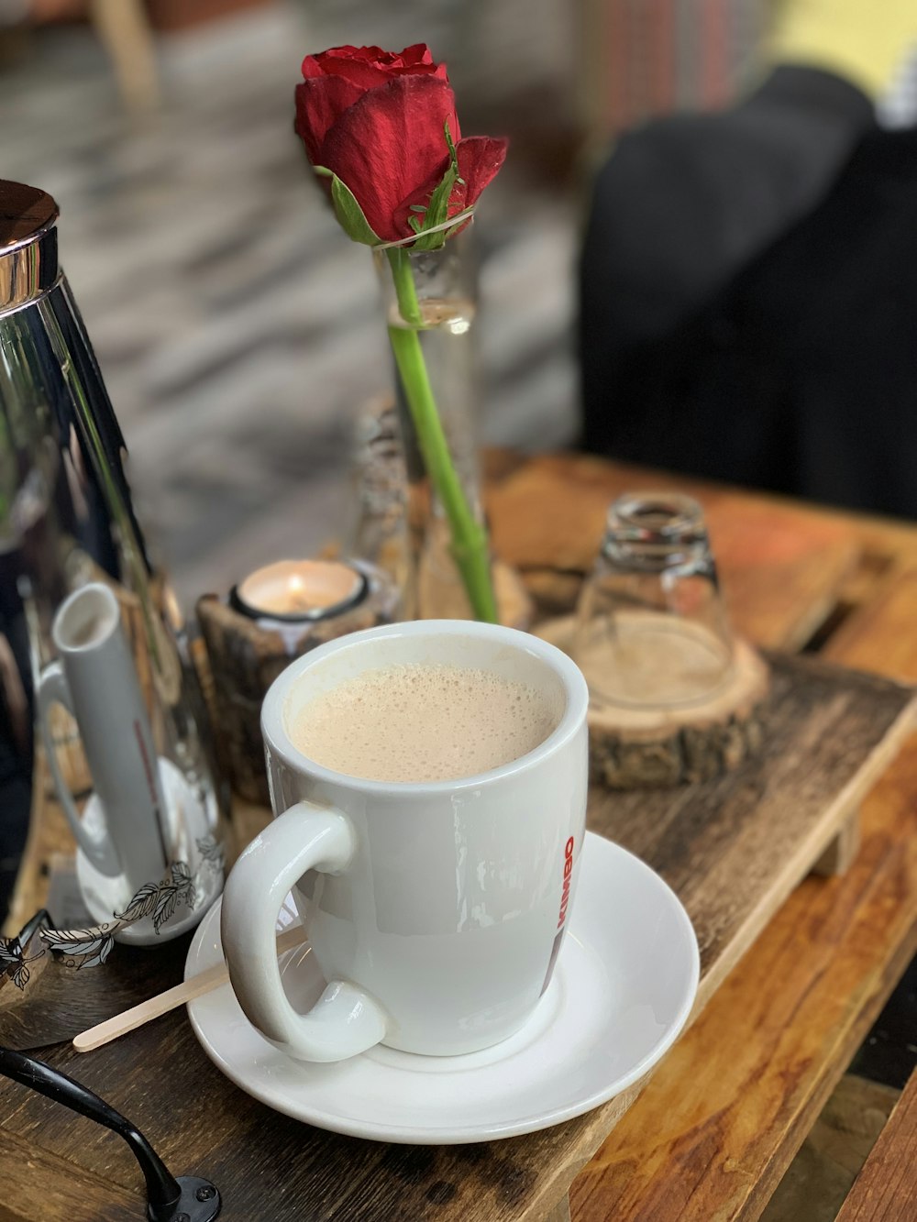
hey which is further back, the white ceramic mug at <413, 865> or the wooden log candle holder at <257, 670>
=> the wooden log candle holder
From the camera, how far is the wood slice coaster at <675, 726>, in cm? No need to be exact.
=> roughly 73 centimetres
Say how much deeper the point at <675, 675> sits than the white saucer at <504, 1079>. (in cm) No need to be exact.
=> roughly 18 centimetres
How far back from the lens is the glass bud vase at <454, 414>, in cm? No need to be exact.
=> roughly 75 centimetres
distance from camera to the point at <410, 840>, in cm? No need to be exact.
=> roughly 56 centimetres
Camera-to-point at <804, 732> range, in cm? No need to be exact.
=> roughly 76 centimetres
